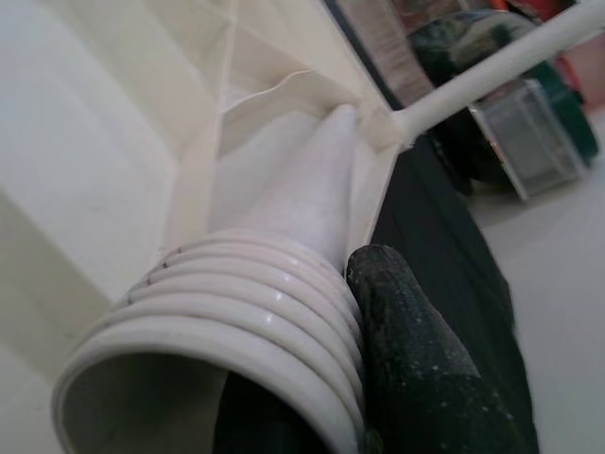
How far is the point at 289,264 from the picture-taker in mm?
68

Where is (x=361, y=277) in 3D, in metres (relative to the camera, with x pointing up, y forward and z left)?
(-0.011, 0.076, -0.012)

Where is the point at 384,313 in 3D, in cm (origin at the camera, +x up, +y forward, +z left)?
(-1.6, 6.5, -1.4)

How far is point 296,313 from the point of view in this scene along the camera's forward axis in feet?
0.200

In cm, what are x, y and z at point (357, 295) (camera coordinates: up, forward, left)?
(-1.4, 7.5, -1.1)

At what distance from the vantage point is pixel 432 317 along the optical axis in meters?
0.064

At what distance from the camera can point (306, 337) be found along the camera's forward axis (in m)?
0.060

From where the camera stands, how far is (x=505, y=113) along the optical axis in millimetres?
934

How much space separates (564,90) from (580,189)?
0.788 feet

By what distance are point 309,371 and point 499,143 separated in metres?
1.063

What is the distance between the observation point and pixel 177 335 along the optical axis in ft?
0.203

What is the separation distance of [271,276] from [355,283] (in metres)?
0.021

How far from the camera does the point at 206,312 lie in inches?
2.48

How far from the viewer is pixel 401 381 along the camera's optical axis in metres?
0.058

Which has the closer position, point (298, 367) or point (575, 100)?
point (298, 367)

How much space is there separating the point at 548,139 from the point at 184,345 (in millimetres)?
1072

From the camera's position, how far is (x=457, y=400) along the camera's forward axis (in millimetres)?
57

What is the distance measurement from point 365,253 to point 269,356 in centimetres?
3.5

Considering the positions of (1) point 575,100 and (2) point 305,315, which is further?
(1) point 575,100

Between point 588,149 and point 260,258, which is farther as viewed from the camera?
point 588,149

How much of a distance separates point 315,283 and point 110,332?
0.036 metres
